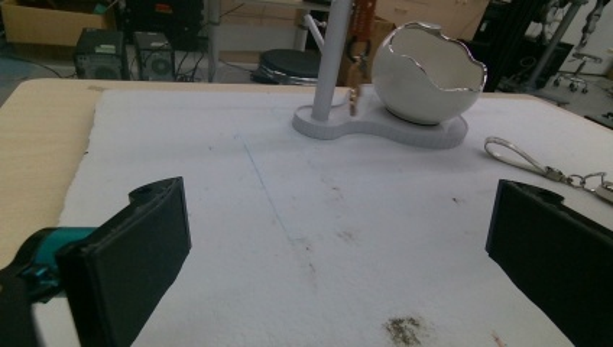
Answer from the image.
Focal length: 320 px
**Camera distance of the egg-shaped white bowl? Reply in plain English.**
Estimated at 42.1cm.

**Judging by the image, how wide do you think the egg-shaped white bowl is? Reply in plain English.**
12.4cm or so.

